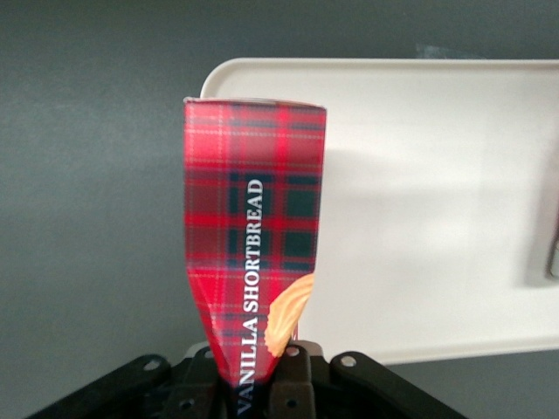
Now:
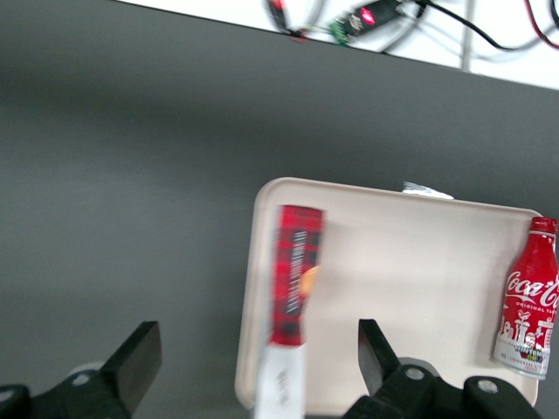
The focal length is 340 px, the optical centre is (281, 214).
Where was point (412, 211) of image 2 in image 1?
[431, 87]
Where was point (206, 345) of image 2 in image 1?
[167, 305]
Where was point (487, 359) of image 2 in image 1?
[542, 276]
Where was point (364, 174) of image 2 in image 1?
[355, 38]
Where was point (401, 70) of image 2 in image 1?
out of view
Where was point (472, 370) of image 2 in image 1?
[522, 292]
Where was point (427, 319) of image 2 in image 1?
[460, 235]
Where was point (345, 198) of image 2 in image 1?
[330, 80]
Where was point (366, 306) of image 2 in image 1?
[375, 229]
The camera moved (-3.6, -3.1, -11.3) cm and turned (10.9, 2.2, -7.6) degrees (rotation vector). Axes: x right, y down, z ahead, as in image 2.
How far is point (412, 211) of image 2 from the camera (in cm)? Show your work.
In image 1: (431, 87)
Lens distortion: small
With the camera's turn undone = (431, 87) rotated by (-10.9, -2.2, 7.6) degrees = (420, 176)
Parallax in y = 176 − 211 = -35 px
Pixels from centre = 176 − 214 = -38 px
Depth = (focal length × move down − pixels from centre × move ahead) ÷ parallax = (340 × (-3.1) − (-38) × (-11.3)) ÷ (-35) = (-1054 − 429.4) ÷ (-35) = -1483.4 ÷ (-35) = 42.4 cm
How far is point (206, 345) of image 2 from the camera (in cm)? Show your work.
In image 1: (167, 305)
Lens distortion: small
With the camera's turn undone = (167, 305) rotated by (-10.9, -2.2, 7.6) degrees = (127, 362)
Parallax in x = 127 − 206 = -79 px
Pixels from centre = 127 − 281 = -154 px
Depth = (focal length × move right − pixels from centre × move ahead) ÷ parallax = (340 × (-3.6) − (-154) × (-11.3)) ÷ (-79) = (-1224 − 1740.2) ÷ (-79) = -2964.2 ÷ (-79) = 37.5 cm
